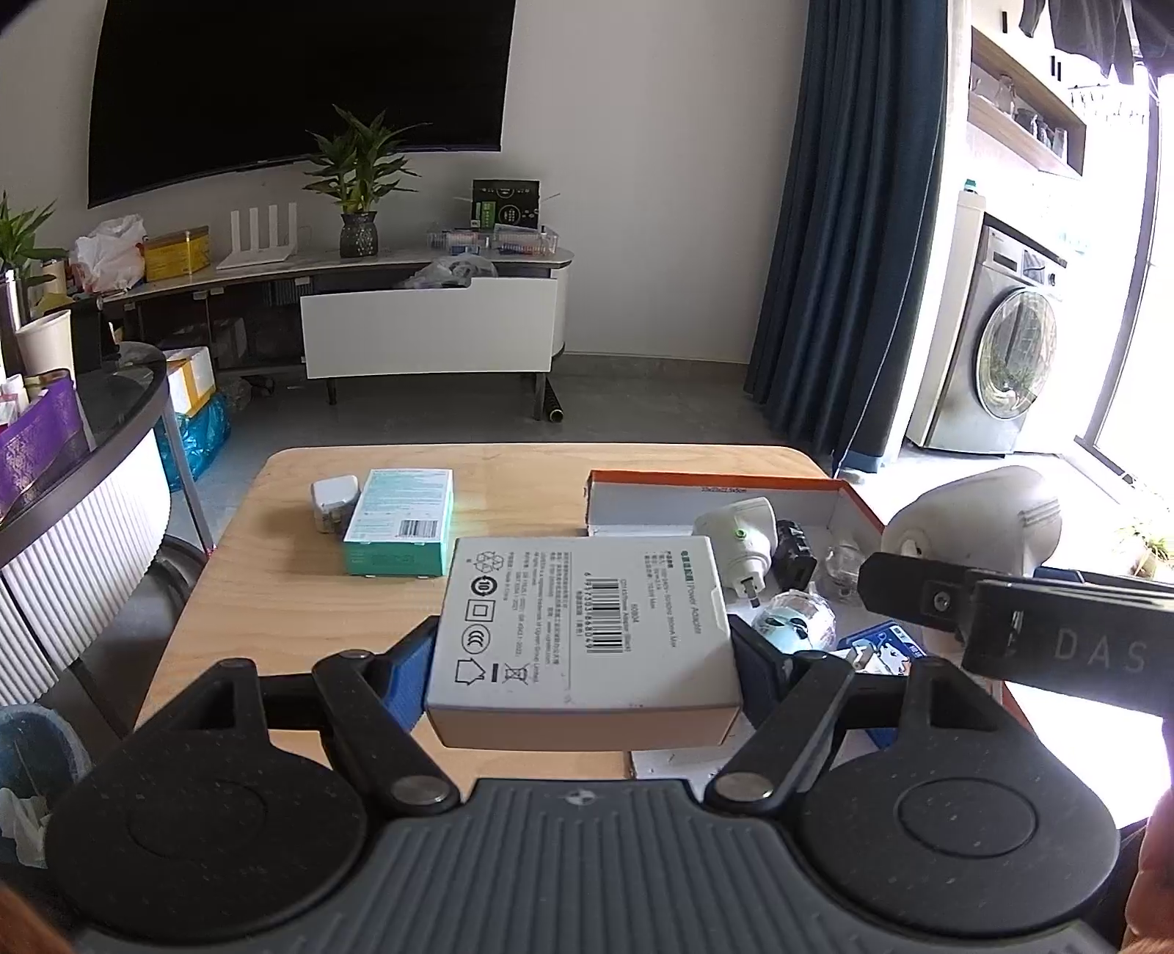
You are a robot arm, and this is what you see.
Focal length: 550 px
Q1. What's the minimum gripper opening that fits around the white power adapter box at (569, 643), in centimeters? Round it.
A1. That'd be about 7 centimeters.

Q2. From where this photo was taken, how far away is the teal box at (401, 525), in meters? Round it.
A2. 0.37 meters from the camera.

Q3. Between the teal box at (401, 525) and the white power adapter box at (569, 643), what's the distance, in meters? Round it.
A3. Around 0.27 meters, point to point.

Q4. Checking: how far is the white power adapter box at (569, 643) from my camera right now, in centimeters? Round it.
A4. Maybe 12 centimeters.

